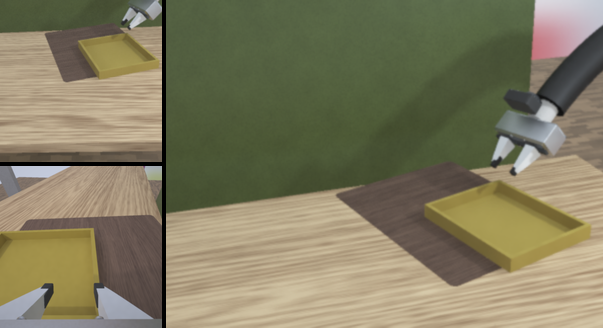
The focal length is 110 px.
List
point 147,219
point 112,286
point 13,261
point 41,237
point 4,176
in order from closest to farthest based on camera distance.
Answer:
1. point 112,286
2. point 13,261
3. point 41,237
4. point 147,219
5. point 4,176

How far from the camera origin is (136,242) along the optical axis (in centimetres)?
24.4

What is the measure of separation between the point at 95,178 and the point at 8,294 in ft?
2.40

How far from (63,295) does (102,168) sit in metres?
1.00

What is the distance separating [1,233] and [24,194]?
35.0cm

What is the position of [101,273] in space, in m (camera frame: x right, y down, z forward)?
(0.038, 0.048, 0.196)

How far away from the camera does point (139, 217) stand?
31.7 centimetres

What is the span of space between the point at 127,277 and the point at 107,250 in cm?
7.1

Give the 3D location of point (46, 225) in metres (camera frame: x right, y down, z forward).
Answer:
(-0.101, -0.063, 0.317)

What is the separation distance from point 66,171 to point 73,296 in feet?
3.12

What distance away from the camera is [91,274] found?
191 mm

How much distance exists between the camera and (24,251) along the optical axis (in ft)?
0.80

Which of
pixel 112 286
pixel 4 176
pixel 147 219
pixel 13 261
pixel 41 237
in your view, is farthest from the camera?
pixel 4 176

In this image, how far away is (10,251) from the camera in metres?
0.25

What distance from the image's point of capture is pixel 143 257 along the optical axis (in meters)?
0.21

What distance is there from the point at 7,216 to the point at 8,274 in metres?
0.26

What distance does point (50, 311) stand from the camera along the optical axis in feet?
0.51

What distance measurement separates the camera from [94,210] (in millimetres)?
367

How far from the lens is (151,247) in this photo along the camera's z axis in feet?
0.76

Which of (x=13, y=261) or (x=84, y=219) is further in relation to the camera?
(x=84, y=219)

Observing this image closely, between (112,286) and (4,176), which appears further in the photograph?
(4,176)

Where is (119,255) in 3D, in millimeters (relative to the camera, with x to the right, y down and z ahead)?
(80, 18, 222)

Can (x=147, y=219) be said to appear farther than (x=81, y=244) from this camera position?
Yes
